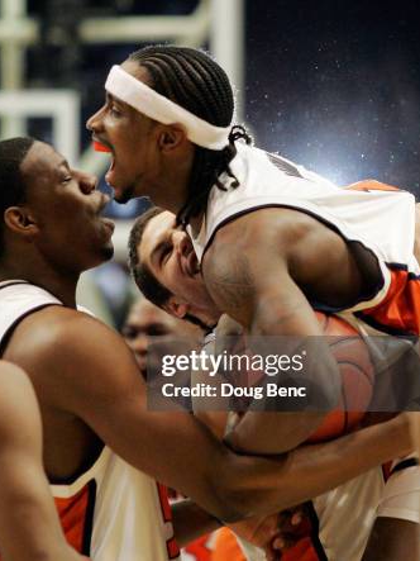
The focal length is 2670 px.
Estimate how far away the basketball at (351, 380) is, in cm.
606.2
